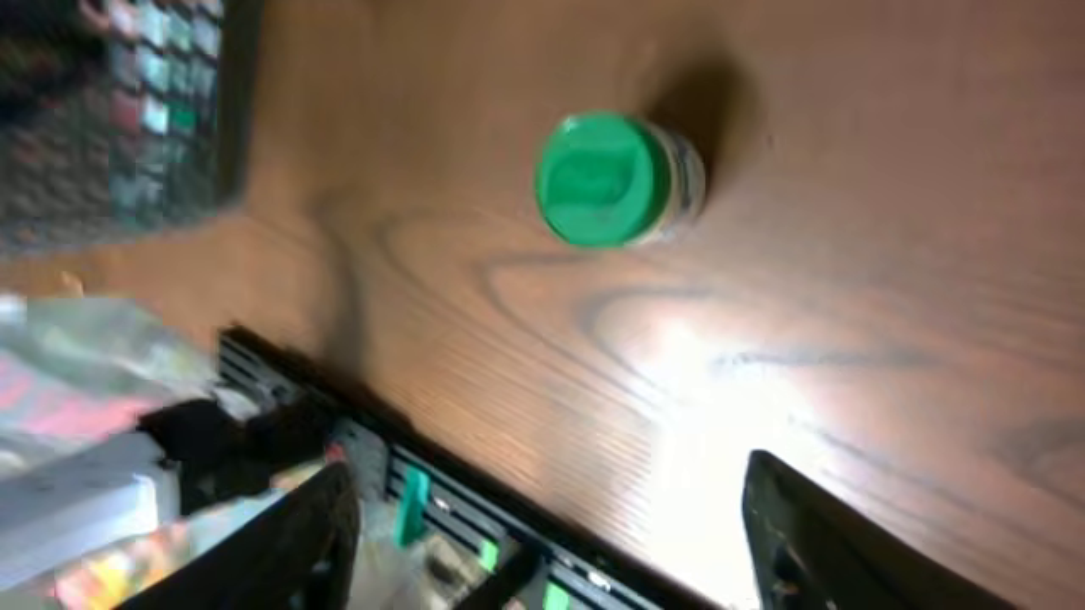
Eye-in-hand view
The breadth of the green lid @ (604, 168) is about 67mm.
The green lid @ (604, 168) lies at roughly 262mm from the camera.
